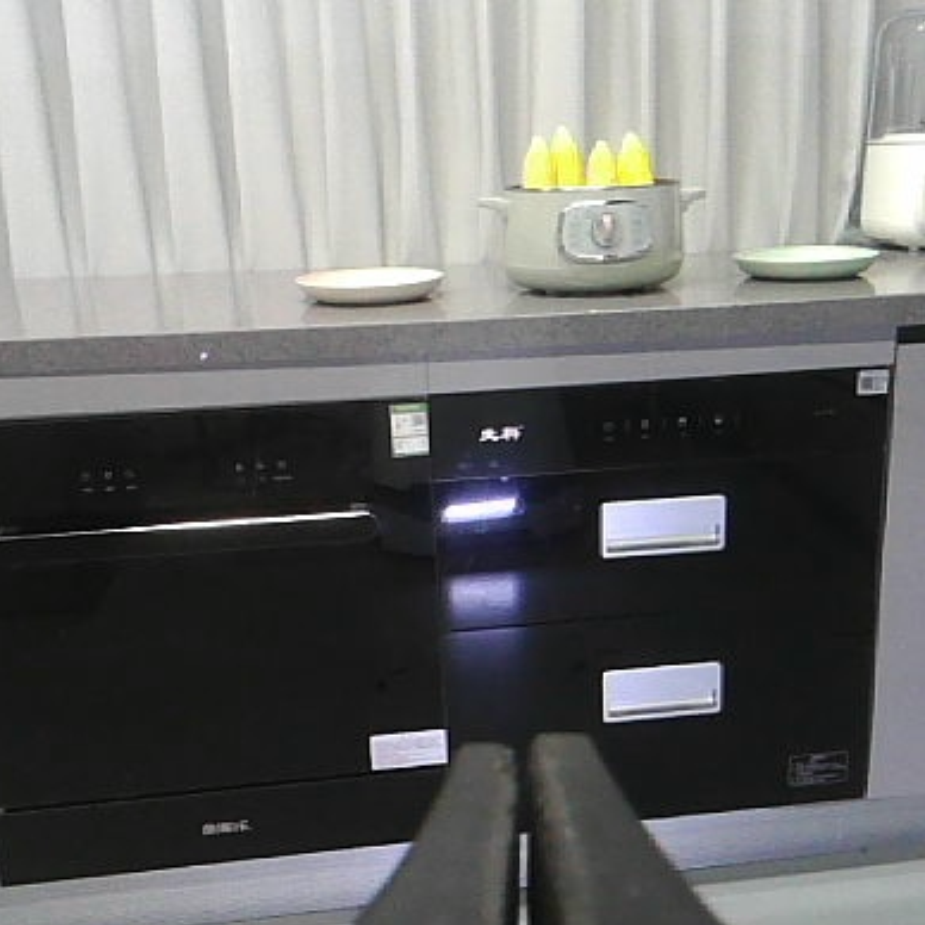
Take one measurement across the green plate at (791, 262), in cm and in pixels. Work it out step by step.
Real size ≈ 18.0 cm
Edges: (737, 262), (873, 262)
Size in the image = 873 - 737 = 136 px
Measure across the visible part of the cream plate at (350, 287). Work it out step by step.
Real size ≈ 18.2 cm
Edges: (299, 287), (439, 287)
Size in the image = 439 - 299 = 140 px
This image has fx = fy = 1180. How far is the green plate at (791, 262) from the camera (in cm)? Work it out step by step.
Depth = focal length × real size / size in the image = 1180 × 18.0 / 136 = 156.2 cm
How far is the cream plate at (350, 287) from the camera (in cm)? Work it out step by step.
Depth = focal length × real size / size in the image = 1180 × 18.2 / 140 = 153.4 cm
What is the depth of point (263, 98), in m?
1.88
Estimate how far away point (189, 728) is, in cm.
151.7
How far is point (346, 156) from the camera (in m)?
1.92
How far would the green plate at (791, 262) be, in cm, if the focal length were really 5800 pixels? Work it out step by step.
Depth = focal length × real size / size in the image = 5800 × 18.0 / 136 = 767.6 cm
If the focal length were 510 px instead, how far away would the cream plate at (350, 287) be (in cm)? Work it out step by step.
Depth = focal length × real size / size in the image = 510 × 18.2 / 140 = 66.3 cm
